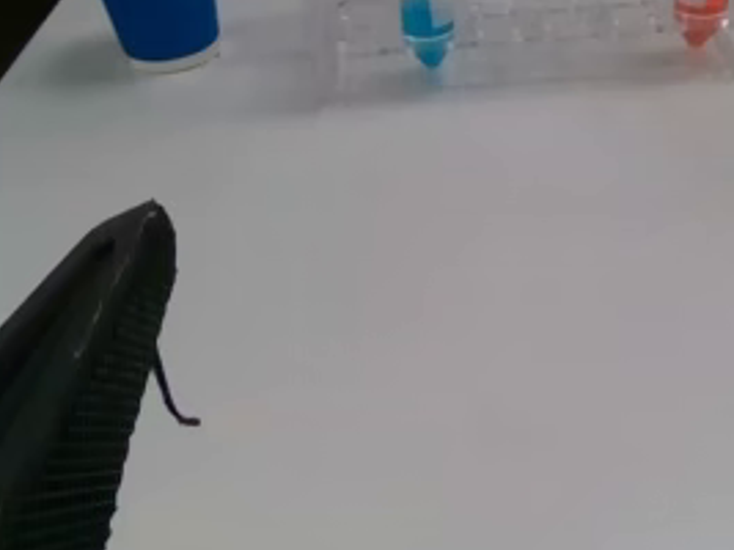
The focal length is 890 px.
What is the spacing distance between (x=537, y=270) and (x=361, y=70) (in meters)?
0.184

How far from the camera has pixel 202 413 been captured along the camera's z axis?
0.331 meters

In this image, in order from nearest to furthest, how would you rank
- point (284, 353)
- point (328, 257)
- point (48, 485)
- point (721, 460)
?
point (48, 485) → point (721, 460) → point (284, 353) → point (328, 257)

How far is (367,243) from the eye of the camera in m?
0.394

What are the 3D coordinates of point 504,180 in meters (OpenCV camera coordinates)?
(0.066, -0.045, 0.416)

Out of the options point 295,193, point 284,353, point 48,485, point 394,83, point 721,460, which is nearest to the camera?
point 48,485

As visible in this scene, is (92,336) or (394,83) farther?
(394,83)

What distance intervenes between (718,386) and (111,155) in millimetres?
322

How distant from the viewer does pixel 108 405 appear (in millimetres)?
98

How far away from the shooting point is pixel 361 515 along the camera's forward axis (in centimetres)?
29.0

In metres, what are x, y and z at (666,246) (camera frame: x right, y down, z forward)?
(0.127, -0.012, 0.369)

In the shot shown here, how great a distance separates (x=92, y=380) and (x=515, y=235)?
0.308 meters

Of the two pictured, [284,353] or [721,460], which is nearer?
[721,460]

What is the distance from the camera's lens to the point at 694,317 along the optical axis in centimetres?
33.6

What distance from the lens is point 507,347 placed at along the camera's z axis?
0.337 meters

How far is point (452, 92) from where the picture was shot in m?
0.483

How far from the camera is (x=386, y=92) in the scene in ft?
1.604

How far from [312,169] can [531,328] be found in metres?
0.154

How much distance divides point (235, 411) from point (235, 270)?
0.261 ft

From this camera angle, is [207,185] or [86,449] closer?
[86,449]

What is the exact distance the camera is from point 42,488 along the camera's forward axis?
0.081 meters

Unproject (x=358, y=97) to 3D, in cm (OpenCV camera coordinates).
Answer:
(-0.3, -9.7, 48.8)

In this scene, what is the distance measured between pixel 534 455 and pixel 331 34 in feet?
0.882
